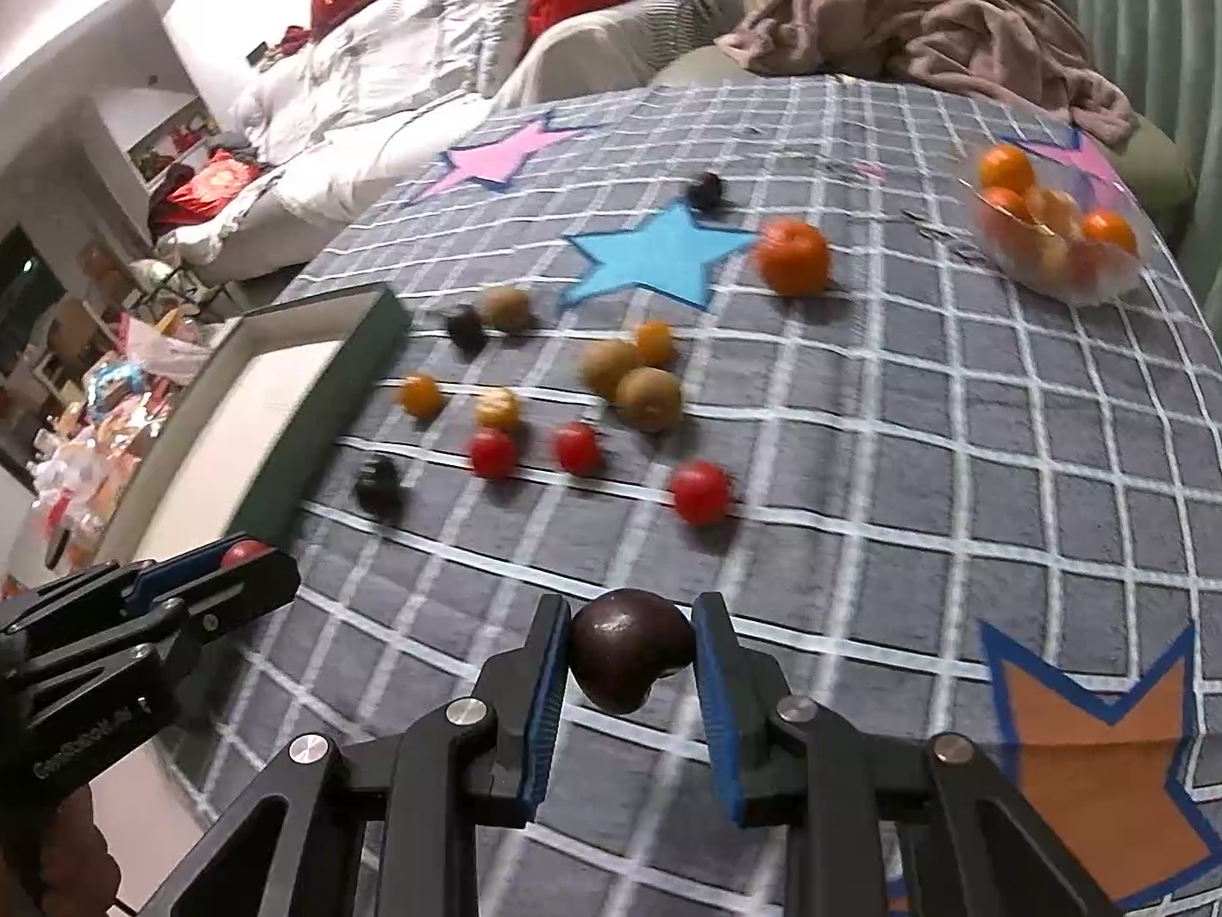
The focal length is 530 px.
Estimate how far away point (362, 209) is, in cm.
124.6
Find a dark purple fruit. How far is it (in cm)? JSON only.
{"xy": [629, 649], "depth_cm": 10.6}
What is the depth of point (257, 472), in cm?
22.1
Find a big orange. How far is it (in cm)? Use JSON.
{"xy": [792, 256], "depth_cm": 22.3}
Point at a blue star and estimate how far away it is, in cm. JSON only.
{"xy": [659, 256], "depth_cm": 28.8}
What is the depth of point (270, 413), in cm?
31.0
